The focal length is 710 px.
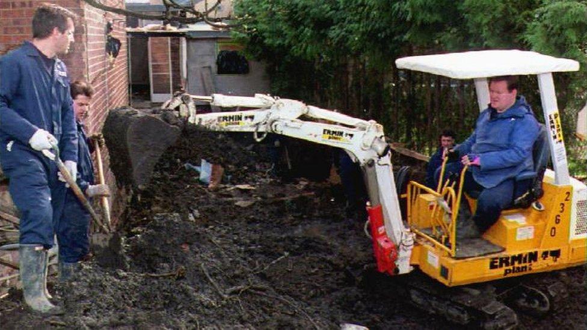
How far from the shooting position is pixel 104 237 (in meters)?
5.35

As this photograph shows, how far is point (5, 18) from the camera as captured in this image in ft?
20.5

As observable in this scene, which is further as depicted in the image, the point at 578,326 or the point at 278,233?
the point at 278,233

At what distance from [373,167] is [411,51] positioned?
15.0 feet

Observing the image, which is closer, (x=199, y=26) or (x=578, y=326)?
(x=578, y=326)

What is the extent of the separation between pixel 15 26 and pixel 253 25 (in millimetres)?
8726

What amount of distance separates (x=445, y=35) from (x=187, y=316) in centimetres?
504

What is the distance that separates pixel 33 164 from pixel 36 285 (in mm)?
773

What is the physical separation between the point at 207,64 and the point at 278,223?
9063mm

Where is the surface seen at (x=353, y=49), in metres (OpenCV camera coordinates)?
(0.92, -1.76, 10.84)

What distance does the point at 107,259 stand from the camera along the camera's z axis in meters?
5.35

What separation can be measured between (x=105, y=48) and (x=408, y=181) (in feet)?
14.1

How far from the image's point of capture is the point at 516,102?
5.71 meters

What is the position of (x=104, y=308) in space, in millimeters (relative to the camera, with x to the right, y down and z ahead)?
(-1232, 936, 4637)

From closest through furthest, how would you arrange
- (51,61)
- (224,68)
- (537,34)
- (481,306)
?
(51,61) < (481,306) < (537,34) < (224,68)

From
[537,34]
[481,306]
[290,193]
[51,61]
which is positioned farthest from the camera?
[290,193]

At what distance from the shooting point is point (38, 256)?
448 centimetres

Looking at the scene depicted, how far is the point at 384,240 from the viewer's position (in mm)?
6008

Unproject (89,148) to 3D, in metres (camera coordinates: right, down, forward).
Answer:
(-1.83, -0.15, 6.36)

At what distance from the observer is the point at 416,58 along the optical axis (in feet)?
20.1

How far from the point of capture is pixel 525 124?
5.58m

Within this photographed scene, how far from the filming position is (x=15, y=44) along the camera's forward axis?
627 centimetres
